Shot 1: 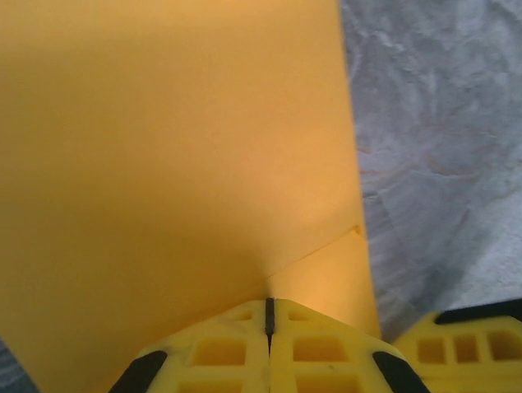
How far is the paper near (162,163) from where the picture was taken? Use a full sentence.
The depth of the paper near (162,163) is 7.2 centimetres.

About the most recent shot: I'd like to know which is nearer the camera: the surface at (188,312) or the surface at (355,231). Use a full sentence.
In the comparison between the surface at (188,312) and the surface at (355,231), the closer to the camera is the surface at (188,312).

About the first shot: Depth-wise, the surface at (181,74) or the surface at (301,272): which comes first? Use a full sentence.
Comparing how far the surface at (181,74) and the surface at (301,272) are from the camera, the nearer is the surface at (181,74).

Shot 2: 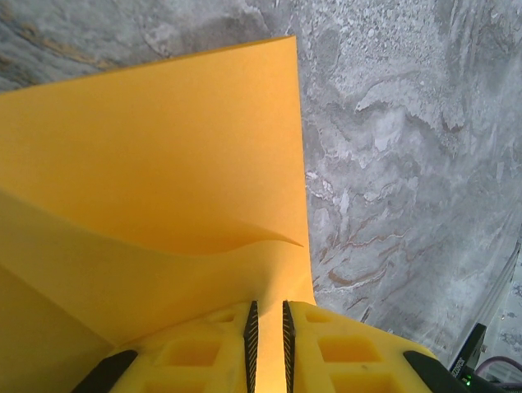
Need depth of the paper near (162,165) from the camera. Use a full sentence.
From the viewpoint of this photo, the paper near (162,165) is 6.4 centimetres away.

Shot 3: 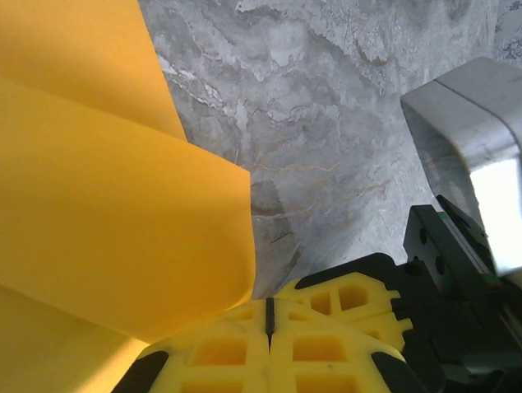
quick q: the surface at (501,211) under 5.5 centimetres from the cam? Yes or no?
no

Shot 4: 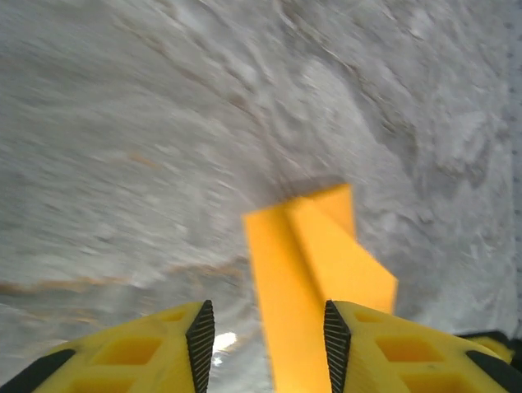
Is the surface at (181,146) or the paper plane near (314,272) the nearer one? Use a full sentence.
Between the surface at (181,146) and the paper plane near (314,272), the one closer to the camera is the surface at (181,146).

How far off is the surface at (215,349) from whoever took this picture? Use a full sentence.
The surface at (215,349) appears at a camera distance of 16.0 centimetres.

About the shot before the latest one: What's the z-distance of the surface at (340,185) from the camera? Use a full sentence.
The z-distance from the camera to the surface at (340,185) is 16.8 centimetres.

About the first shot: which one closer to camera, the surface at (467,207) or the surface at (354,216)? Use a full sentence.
Between the surface at (467,207) and the surface at (354,216), the lens is nearest to the surface at (354,216).

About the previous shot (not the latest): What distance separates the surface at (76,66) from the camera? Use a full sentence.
By my estimate, the surface at (76,66) is 7.0 centimetres from the camera.

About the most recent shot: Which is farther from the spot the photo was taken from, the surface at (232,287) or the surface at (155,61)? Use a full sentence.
As for the surface at (232,287) and the surface at (155,61), the farther away is the surface at (232,287).

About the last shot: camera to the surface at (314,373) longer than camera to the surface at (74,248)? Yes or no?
yes

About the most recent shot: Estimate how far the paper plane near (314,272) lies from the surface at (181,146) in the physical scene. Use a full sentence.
Between the surface at (181,146) and the paper plane near (314,272), the distance is 10.9 centimetres.

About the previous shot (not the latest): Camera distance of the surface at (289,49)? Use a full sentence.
The surface at (289,49) lies at roughly 12.2 centimetres from the camera.

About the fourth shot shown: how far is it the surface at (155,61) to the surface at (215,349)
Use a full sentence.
The distance from the surface at (155,61) to the surface at (215,349) is 13.8 centimetres.

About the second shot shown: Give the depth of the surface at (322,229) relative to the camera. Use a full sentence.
The camera depth at the surface at (322,229) is 11.2 centimetres.

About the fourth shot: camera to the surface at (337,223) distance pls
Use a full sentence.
The surface at (337,223) is at a depth of 21.1 centimetres.

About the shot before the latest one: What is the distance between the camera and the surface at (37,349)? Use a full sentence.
The depth of the surface at (37,349) is 7.4 centimetres.

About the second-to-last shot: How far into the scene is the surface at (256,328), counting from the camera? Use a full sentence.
Looking through the camera, the surface at (256,328) is about 7.2 centimetres away.

